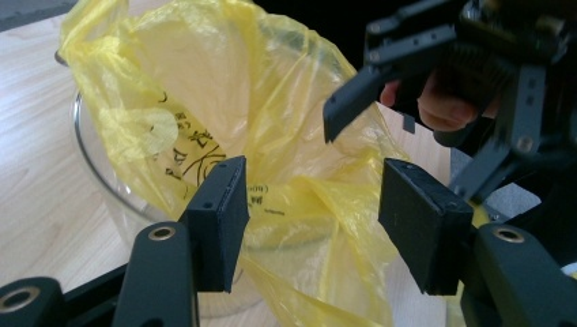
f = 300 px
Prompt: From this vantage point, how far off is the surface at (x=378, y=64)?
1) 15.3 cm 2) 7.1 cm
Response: 1

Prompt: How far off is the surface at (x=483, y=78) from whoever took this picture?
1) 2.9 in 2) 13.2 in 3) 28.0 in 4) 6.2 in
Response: 4

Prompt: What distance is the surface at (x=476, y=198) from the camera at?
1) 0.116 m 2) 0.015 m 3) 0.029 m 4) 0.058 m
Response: 1

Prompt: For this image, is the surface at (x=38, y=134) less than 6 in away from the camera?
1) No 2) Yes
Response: 1

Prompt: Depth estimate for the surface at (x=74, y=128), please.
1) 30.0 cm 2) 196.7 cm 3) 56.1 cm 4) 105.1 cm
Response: 1

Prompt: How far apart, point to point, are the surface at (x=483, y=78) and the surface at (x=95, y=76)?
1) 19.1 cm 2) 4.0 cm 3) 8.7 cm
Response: 1

